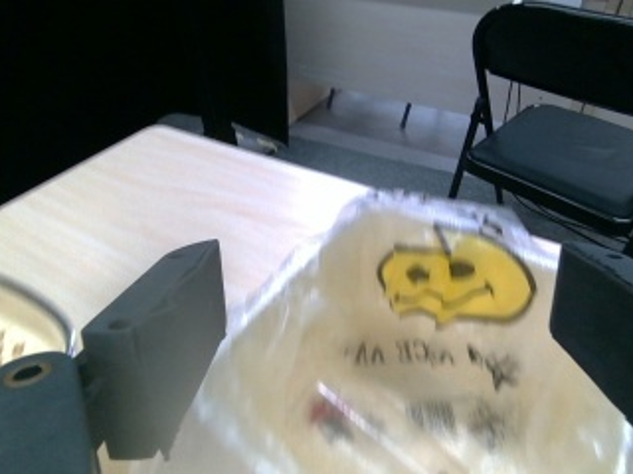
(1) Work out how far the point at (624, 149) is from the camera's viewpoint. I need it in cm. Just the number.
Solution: 102.8
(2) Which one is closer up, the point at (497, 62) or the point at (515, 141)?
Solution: point at (497, 62)
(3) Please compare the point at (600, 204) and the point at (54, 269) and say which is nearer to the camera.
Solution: point at (54, 269)
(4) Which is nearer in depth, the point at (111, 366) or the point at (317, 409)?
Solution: point at (111, 366)
